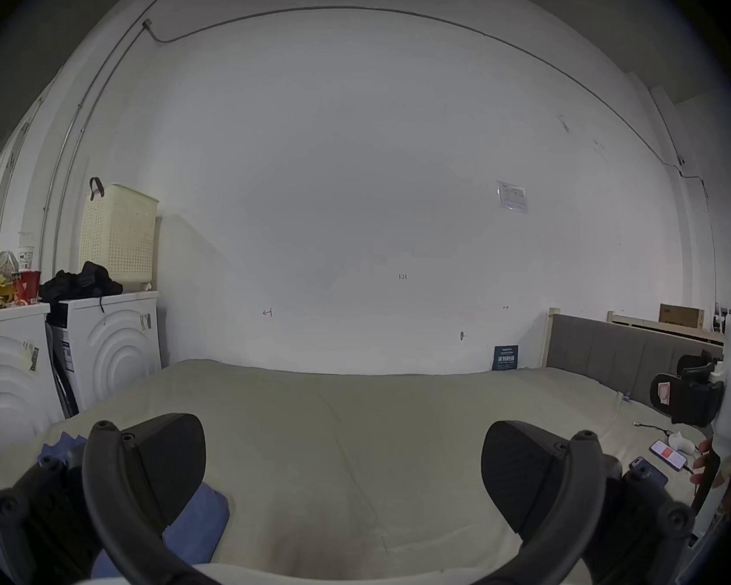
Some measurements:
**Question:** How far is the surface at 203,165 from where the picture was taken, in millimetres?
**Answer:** 1079 millimetres

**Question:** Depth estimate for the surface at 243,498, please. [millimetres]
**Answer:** 316 millimetres

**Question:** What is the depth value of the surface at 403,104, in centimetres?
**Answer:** 116 centimetres

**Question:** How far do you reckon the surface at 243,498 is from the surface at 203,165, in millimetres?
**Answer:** 1511 millimetres

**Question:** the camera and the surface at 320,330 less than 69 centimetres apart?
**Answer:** No

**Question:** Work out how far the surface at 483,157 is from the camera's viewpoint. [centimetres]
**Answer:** 120 centimetres

